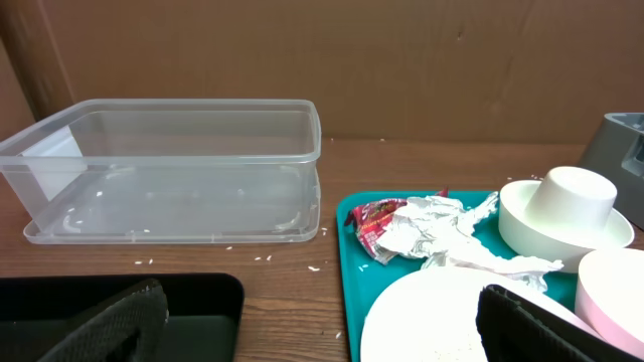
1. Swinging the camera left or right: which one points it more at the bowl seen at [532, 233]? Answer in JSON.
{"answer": "right"}
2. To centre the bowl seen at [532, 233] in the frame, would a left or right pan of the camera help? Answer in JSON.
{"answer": "right"}
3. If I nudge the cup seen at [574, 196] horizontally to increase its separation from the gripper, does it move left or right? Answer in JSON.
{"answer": "right"}
